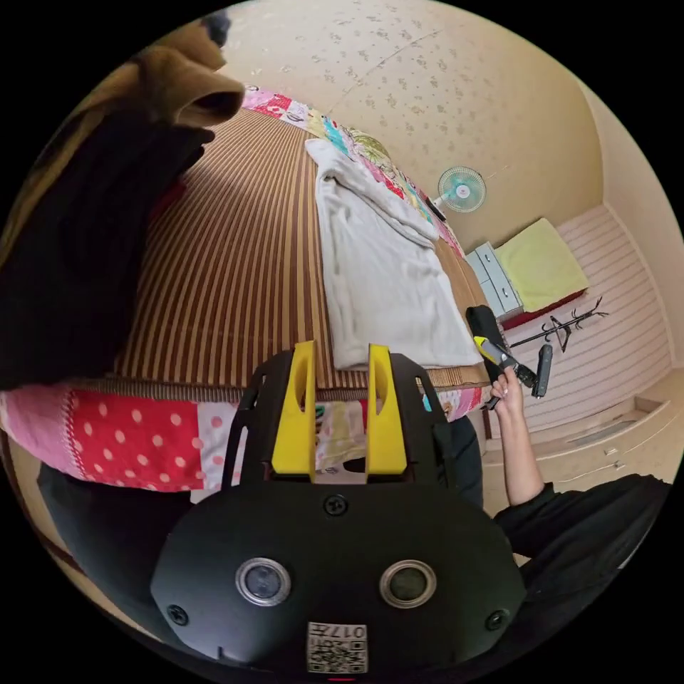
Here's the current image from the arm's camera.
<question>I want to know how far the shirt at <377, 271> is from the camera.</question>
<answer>About 339 mm</answer>
